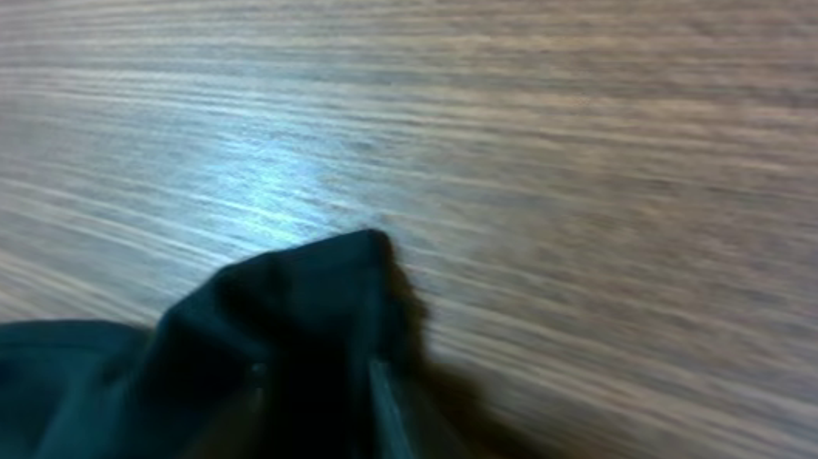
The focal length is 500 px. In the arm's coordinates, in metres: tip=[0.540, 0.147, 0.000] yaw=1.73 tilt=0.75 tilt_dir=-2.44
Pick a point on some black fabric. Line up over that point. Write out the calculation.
Black fabric: pixel (30, 397)
Going straight down, the gripper lands at: (353, 372)
Gap right in the image ≈ -0.105 m
Gap up in the image ≈ -0.015 m
Image right, in the arm's axes = (cos(yaw), sin(yaw)) = (cos(1.73), sin(1.73)) = (-0.159, 0.987)
Image up, in the arm's axes = (-sin(yaw), cos(yaw)) = (-0.987, -0.159)
Move = gap right × image right + gap up × image up = -0.105 × (-0.159, 0.987) + (-0.015) × (-0.987, -0.159) = (0.032, -0.101) m
Target = tip + move = (0.540, 0.147) + (0.032, -0.101) = (0.572, 0.046) m
Length of the move = √(0.032² + (-0.101)²) = 0.106 m
Lined up before moving (within 0.02 m)? 0.106 ≥ 0.02, so no
